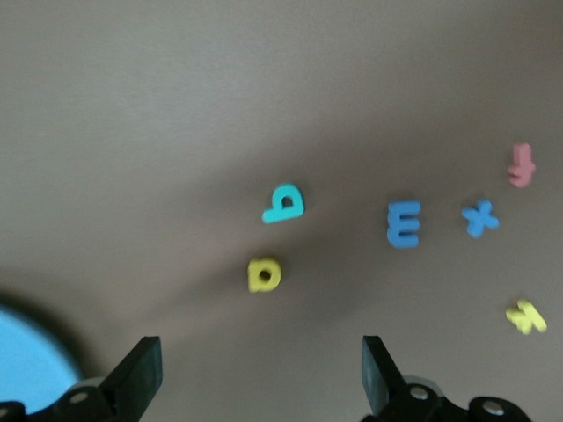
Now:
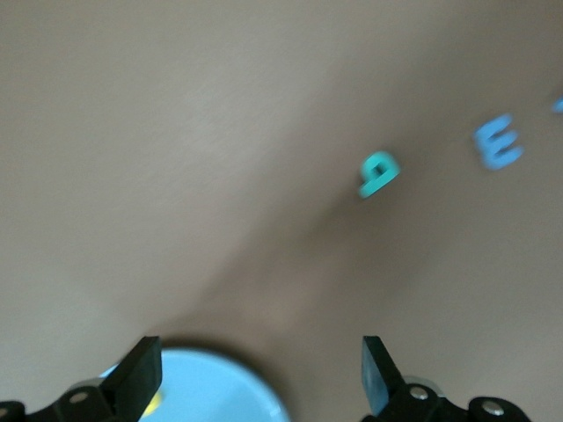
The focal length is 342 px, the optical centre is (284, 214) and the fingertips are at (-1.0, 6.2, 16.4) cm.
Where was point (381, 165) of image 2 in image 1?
[289, 199]
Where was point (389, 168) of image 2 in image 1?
[295, 205]
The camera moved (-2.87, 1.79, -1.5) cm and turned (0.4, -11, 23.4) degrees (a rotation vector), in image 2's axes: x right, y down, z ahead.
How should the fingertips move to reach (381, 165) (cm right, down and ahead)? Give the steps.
Same point in image 1: (289, 199)
Lens distortion: small
Without the rotation = (289, 199) rotated by (-0.4, 11, -23.4) degrees = (348, 187)
Disparity in x = 348 - 381 = -33 px
Pixels from centre = 348 - 284 = 64 px
Depth = (focal length * move right - pixels from centre * move ahead) / disparity = (342 * (-2.87) - 64 * (-1.5)) / (-33) = (-981.54 - (-96)) / (-33) = -885.54 / (-33) = 26.8 cm
Right of the camera = (x - centre x) * depth / focal length = (381 - 284) * 26.8 / 342 = 7.6 cm
Down from the camera = (y - centre y) * depth / focal length = (165 - 214) * 26.8 / 342 = -3.8 cm
Offset = (right, down, depth) - fingertips = (7.6, -3.8, 26.8) - (-1.0, 6.2, 16.4) = (8.6, -10.0, 10.4) cm
Is that point where the fingertips would close? no
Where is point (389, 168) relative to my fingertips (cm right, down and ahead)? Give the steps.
Same point in image 1: (295, 205)
Lens distortion: small
Without the rotation = (295, 205) rotated by (-0.4, 11, -23.4) degrees = (356, 190)
Disparity in x = 356 - 389 = -33 px
Pixels from centre = 356 - 284 = 72 px
Depth = (focal length * move right - pixels from centre * move ahead) / disparity = (342 * (-2.87) - 72 * (-1.5)) / (-33) = (-981.54 - (-108)) / (-33) = -873.54 / (-33) = 26.5 cm
Right of the camera = (x - centre x) * depth / focal length = (389 - 284) * 26.5 / 342 = 8.1 cm
Down from the camera = (y - centre y) * depth / focal length = (168 - 214) * 26.5 / 342 = -3.6 cm
Offset = (right, down, depth) - fingertips = (8.1, -3.6, 26.5) - (-1.0, 6.2, 16.4) = (9.1, -9.8, 10.1) cm
Is that point where the fingertips would close? no
